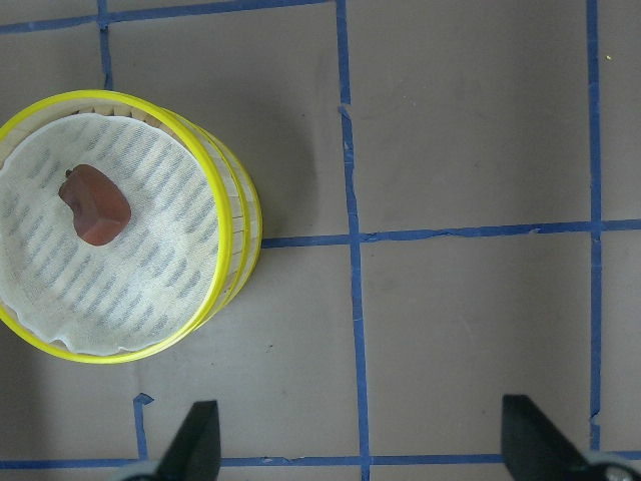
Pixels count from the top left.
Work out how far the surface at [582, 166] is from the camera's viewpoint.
around 45.1 cm
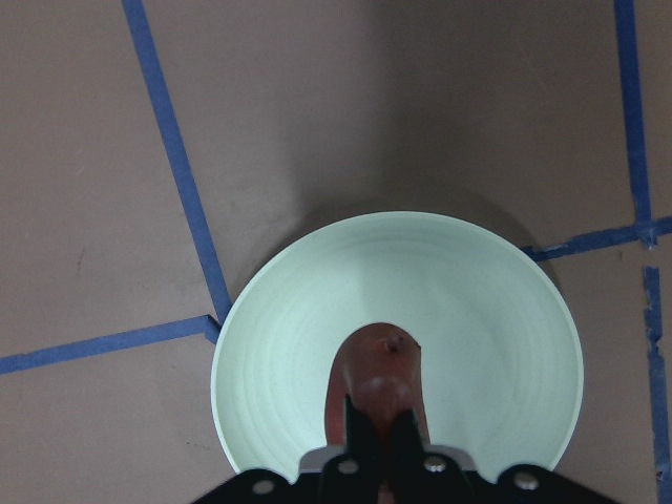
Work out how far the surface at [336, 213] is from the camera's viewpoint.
around 26.7 cm
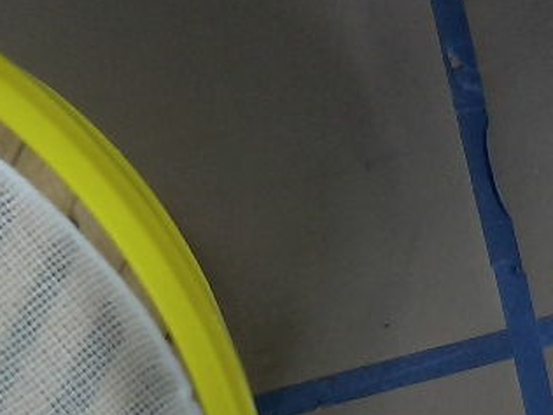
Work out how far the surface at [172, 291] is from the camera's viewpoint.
around 12.4 cm
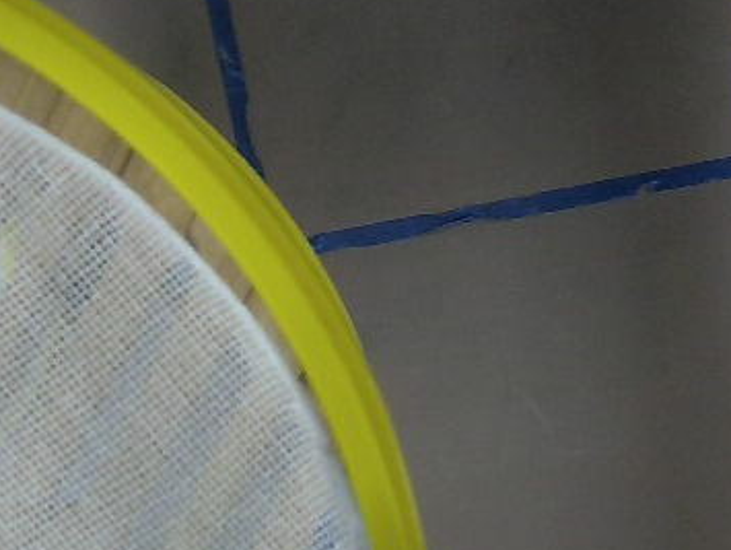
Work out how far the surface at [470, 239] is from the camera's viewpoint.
around 44.8 cm
